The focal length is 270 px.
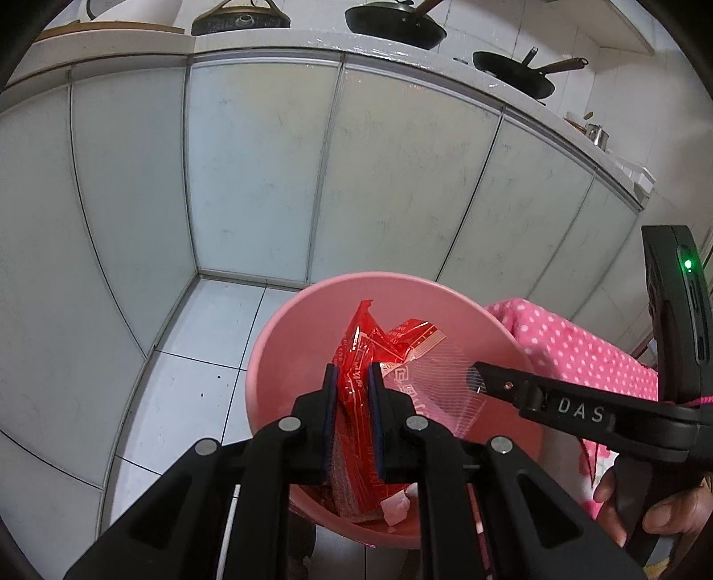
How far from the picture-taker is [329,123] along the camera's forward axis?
20.81 inches

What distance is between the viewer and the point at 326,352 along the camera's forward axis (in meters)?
0.274

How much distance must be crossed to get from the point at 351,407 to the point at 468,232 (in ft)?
2.399

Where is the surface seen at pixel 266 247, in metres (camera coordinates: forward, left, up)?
(0.762, 0.256, 0.160)

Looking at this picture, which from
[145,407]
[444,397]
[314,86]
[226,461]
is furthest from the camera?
[145,407]

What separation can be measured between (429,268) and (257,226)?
0.520m

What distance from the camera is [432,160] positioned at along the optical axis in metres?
0.585

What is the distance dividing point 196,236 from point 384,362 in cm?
79.7

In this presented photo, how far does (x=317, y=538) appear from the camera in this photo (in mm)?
409

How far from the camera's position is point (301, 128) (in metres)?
0.533

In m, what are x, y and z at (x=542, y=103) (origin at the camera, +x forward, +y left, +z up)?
(0.589, -0.649, 0.690)

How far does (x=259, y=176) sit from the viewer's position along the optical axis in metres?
0.612

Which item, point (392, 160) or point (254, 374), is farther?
point (392, 160)

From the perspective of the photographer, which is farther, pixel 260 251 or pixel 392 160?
pixel 260 251

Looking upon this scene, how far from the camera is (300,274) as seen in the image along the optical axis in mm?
832

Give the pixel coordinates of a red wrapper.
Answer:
(357, 357)

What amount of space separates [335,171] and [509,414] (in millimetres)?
614

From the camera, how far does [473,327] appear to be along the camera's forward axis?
9.56 inches
